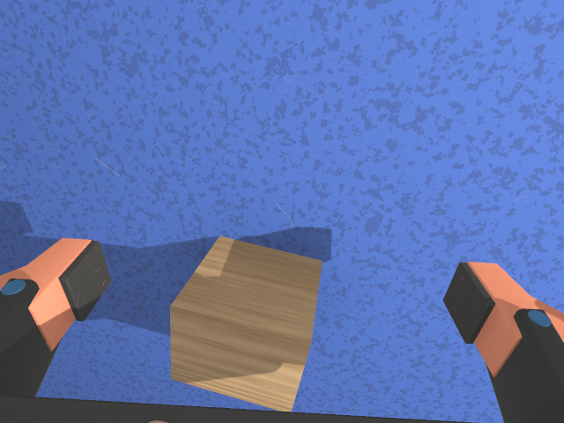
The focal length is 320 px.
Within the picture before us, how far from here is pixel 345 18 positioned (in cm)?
10.8

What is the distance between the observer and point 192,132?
0.450 ft

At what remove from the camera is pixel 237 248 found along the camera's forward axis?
152 mm

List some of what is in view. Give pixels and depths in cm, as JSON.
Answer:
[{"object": "block", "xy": [246, 322], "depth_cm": 11.4}]

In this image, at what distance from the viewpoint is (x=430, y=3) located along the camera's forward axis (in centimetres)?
10.2

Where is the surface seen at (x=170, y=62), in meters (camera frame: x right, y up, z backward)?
(-0.044, 0.058, -0.126)

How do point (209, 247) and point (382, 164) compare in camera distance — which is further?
point (209, 247)

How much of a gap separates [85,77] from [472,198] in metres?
0.166

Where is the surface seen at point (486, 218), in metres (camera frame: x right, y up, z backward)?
(0.083, -0.003, -0.130)

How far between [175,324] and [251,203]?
5.9 centimetres

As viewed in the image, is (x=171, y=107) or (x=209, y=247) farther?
(x=209, y=247)

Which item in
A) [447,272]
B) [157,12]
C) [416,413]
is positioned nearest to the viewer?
[157,12]

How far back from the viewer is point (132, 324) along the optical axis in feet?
0.664

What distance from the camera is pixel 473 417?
181mm

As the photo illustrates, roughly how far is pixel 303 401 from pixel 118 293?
0.133 meters

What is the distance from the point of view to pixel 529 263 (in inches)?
5.30

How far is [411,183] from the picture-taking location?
0.423ft

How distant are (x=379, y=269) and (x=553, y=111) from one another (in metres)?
0.087
